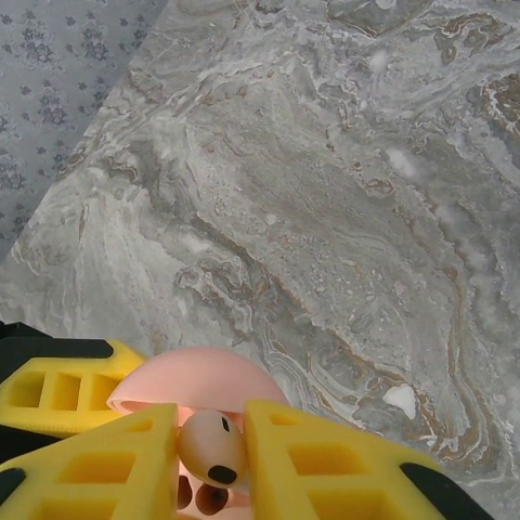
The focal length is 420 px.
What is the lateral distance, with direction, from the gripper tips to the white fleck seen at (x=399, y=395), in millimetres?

Right by 125 mm

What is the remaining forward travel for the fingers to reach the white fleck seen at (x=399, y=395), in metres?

0.141 m

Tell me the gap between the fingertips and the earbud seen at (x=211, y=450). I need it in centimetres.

1.2 cm

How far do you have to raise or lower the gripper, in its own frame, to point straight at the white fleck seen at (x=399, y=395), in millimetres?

Down by 129 mm

